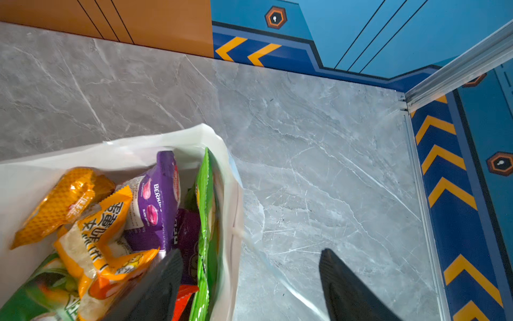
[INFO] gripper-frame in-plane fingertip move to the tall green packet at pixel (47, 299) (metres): 0.141 left and 0.053 down
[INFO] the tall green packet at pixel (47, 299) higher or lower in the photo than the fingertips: lower
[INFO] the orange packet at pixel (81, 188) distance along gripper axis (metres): 0.072
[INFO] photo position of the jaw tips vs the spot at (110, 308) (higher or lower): higher
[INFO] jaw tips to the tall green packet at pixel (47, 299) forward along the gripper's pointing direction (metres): 0.010
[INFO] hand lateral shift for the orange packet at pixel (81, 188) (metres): 0.150 left
